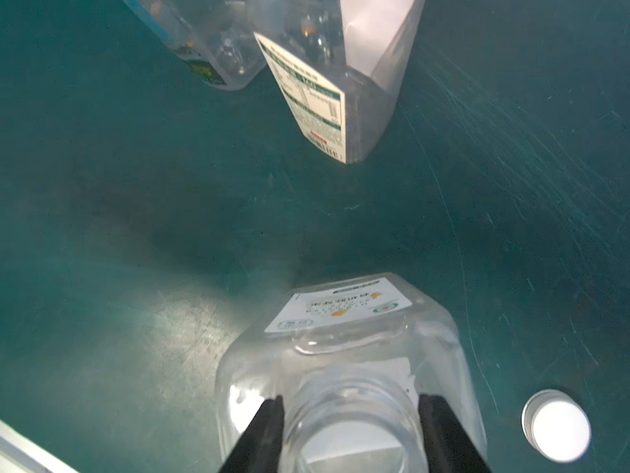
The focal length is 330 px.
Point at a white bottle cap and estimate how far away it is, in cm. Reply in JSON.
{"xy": [555, 422], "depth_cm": 22.3}
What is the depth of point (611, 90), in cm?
24.7
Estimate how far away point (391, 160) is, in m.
0.25
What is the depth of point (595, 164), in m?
0.24
